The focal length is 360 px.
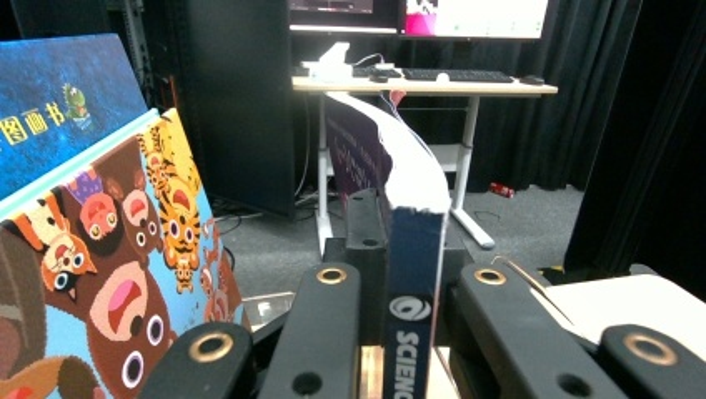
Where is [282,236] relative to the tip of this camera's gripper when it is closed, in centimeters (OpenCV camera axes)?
(-35.6, 16.7, 162.9)

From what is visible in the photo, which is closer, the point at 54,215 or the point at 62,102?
the point at 54,215

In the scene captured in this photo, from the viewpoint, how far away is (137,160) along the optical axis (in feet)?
0.467

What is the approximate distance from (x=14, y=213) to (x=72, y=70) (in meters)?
0.070

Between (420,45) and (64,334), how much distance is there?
6.348ft

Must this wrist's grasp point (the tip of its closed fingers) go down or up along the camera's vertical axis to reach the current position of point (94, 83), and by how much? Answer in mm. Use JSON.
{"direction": "up", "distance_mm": 54}

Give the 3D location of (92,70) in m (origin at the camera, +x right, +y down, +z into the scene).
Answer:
(-0.104, -0.052, 0.142)

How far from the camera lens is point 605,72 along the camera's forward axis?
6.838 feet

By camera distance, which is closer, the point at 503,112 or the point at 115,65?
the point at 115,65

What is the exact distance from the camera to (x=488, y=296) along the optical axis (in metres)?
0.066

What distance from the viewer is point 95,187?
0.380ft

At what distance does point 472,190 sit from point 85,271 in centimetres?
231.9

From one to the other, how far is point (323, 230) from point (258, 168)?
1.356 ft

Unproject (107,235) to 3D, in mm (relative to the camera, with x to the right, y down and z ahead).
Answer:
(-81, 11, 118)

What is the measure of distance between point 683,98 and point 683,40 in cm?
16.8

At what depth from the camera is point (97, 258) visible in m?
0.112

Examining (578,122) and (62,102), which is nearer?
(62,102)

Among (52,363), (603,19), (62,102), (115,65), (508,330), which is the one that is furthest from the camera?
(603,19)

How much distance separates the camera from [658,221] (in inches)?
51.15

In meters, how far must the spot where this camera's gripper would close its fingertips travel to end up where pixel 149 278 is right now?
0.096

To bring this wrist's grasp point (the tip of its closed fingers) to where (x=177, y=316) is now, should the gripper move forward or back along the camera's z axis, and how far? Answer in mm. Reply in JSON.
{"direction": "forward", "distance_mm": 43}

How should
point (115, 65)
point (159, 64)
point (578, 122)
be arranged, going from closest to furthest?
point (115, 65), point (159, 64), point (578, 122)

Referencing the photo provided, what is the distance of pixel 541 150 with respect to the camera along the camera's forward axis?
226.3 cm

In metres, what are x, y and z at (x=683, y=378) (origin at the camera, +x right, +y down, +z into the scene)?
(0.045, 0.024, 0.049)

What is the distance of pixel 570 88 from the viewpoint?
212.9 cm

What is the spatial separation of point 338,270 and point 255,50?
4.869ft

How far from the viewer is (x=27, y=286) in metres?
0.087
